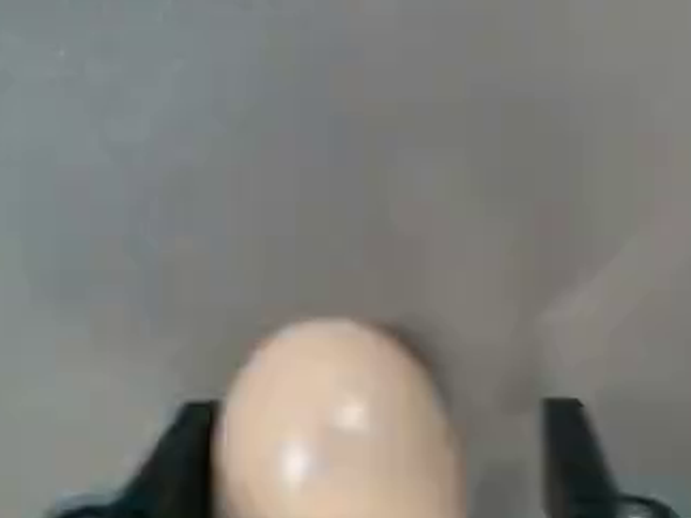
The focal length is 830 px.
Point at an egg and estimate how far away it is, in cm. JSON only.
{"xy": [339, 486], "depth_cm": 12.4}
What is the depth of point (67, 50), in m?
0.172
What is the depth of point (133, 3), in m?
0.174
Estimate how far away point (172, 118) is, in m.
0.172
